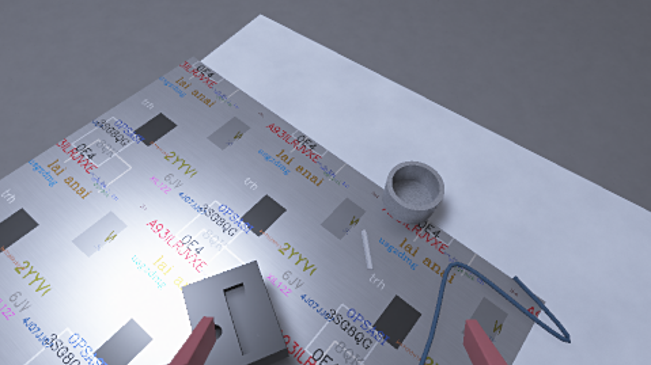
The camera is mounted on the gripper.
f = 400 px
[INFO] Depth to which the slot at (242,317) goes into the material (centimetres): 0.7
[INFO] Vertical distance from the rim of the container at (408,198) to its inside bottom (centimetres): 2.5
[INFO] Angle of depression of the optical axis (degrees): 57
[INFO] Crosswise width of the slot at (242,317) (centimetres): 1.6
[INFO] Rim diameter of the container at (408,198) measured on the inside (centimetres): 4.6
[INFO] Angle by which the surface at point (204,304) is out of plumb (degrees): 90
